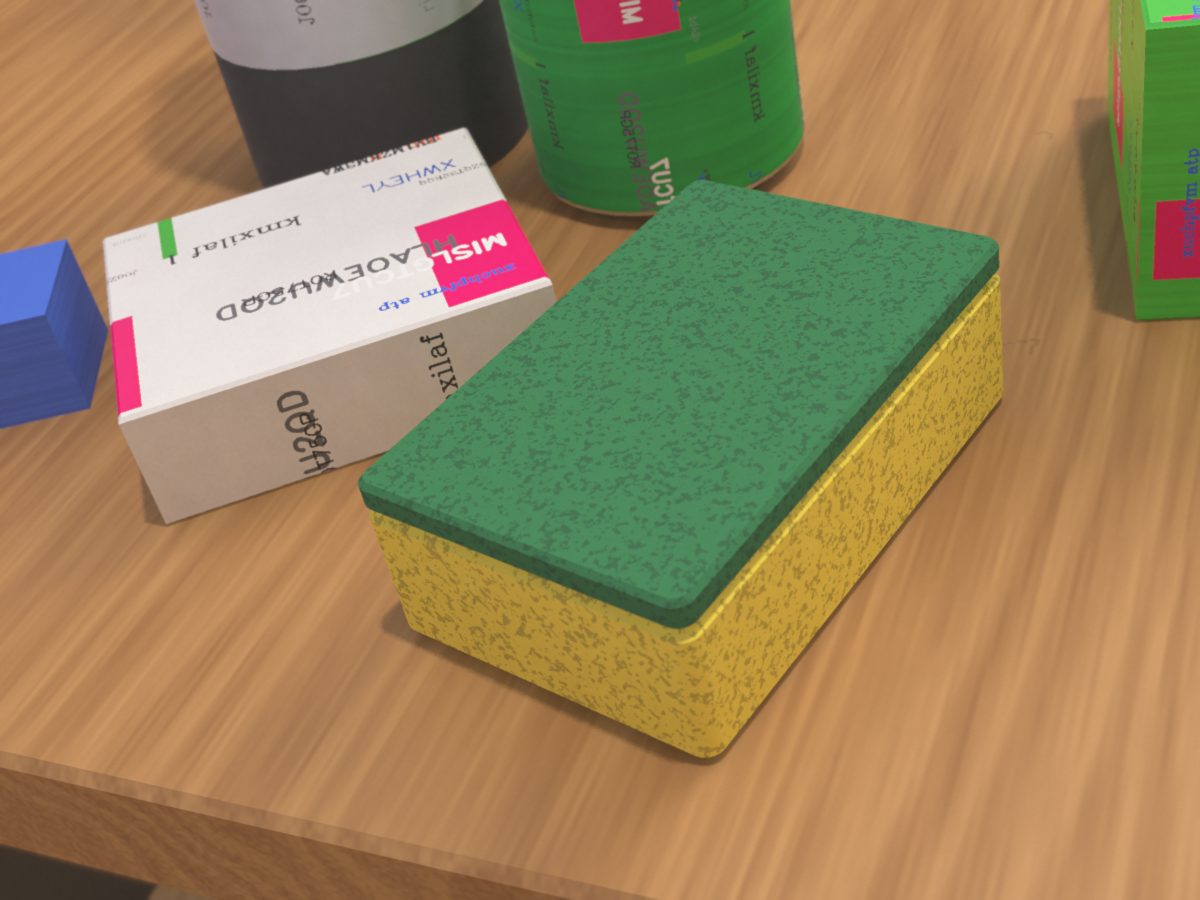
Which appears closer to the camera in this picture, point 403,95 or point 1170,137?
point 1170,137

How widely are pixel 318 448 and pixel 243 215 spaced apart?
69 millimetres

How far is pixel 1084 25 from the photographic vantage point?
0.406 meters

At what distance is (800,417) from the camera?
246 mm

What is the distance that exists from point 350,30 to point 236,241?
6.3 cm

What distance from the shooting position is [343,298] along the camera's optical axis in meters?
0.315

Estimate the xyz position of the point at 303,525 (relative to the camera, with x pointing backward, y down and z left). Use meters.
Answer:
(-0.305, 0.015, 0.057)

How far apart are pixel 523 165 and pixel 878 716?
0.207 m

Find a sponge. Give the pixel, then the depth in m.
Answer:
[693,454], 0.244 m

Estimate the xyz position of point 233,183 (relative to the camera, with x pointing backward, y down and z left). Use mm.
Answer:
(-426, -72, 99)

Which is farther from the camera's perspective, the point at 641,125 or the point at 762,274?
the point at 641,125

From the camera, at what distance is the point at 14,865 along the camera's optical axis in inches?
43.02

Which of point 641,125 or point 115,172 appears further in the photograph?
point 115,172

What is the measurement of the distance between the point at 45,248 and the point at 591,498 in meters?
0.181

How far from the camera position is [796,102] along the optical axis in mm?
370

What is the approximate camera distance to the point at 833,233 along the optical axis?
286 mm

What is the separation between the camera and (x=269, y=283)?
326 millimetres

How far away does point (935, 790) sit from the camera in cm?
23.0
